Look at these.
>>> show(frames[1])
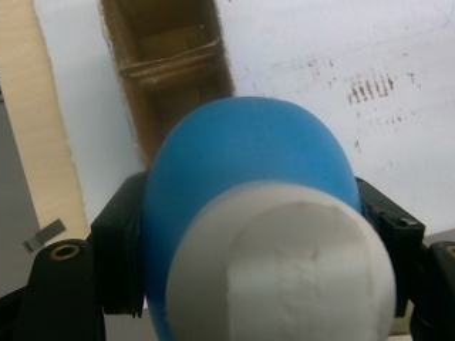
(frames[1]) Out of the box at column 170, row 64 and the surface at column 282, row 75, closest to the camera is the box at column 170, row 64.
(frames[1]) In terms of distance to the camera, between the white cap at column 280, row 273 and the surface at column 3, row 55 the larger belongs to the surface at column 3, row 55.
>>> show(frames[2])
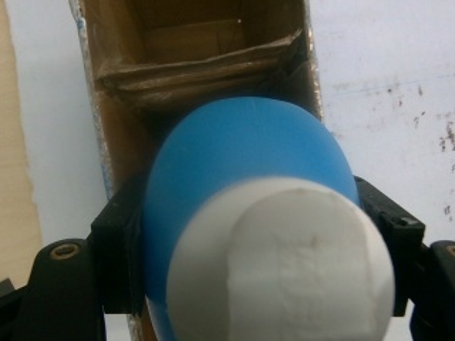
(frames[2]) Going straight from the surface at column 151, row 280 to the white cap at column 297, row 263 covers 42 millimetres.
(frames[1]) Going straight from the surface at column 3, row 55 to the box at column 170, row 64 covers 320 millimetres.
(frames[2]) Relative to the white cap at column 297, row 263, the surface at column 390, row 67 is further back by 265 millimetres.
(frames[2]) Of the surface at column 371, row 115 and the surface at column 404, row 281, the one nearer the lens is the surface at column 404, row 281.
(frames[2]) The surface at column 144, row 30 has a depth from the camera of 292 millimetres.
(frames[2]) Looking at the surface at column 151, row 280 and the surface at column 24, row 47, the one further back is the surface at column 24, row 47.
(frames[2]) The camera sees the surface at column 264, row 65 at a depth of 169 millimetres.
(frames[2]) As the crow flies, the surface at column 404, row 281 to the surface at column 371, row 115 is 275 millimetres.
